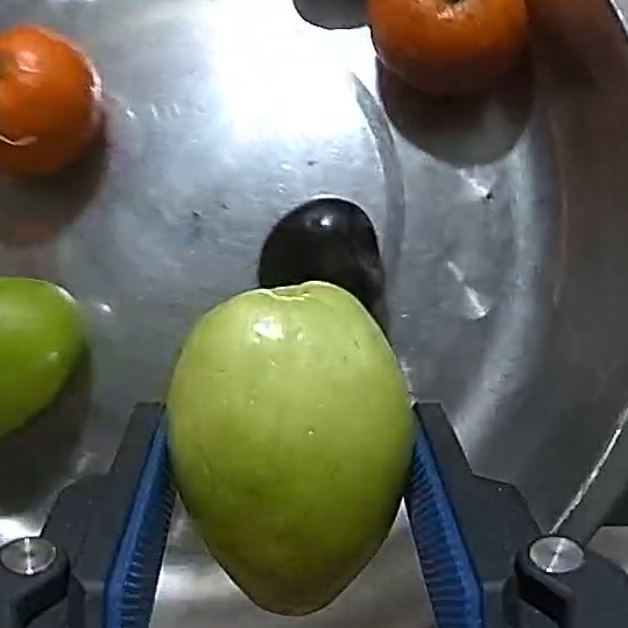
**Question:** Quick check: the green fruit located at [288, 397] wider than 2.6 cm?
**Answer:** Yes

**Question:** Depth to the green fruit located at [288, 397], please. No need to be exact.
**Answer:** 10 cm

